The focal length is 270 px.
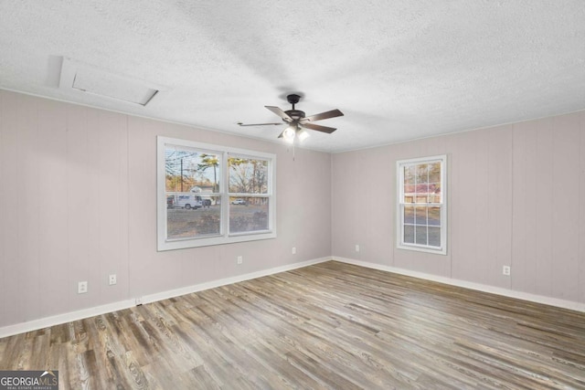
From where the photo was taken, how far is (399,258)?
17.0ft

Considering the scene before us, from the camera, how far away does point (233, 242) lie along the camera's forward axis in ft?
15.1

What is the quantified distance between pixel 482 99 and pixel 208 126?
11.7ft

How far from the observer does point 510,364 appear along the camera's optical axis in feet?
7.48

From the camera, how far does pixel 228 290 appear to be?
4.16 metres

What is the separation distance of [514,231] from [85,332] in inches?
217

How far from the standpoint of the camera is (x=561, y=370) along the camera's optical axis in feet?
7.22

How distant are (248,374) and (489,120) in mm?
4316

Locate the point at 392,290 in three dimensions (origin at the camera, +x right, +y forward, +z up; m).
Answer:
(1.52, 4.18, -1.46)

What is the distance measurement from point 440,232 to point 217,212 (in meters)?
3.80

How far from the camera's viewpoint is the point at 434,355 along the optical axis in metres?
2.42

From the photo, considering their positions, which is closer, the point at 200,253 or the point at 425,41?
the point at 425,41

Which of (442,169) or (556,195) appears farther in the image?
(442,169)

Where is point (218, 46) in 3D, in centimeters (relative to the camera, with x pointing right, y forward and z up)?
(-55, 201, 109)

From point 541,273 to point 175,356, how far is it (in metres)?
4.57

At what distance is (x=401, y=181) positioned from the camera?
5.25 meters

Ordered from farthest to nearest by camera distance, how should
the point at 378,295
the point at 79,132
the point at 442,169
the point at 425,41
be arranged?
the point at 442,169 → the point at 378,295 → the point at 79,132 → the point at 425,41

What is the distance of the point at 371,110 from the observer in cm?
347

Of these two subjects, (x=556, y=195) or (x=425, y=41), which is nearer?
(x=425, y=41)

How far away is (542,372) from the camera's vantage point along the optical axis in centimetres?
218

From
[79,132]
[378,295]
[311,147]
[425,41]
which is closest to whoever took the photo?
[425,41]

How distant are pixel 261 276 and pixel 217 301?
1.30m

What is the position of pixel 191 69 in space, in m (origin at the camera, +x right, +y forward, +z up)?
(-0.88, 2.38, 1.09)
